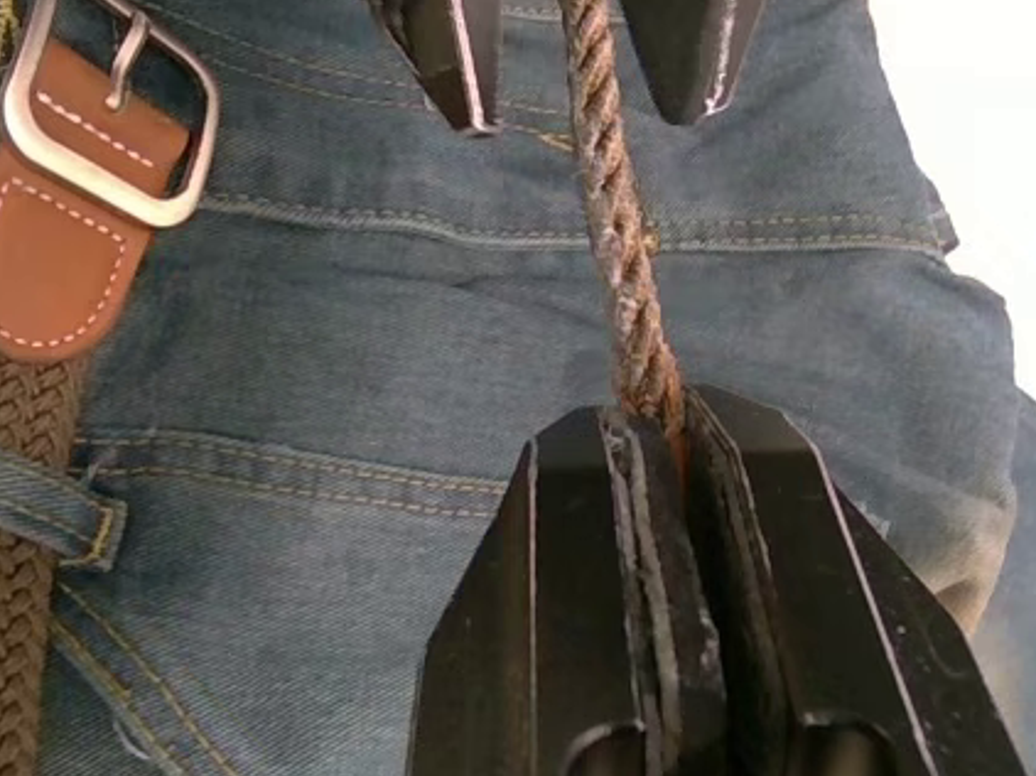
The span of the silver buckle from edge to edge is 4.0 centimetres.
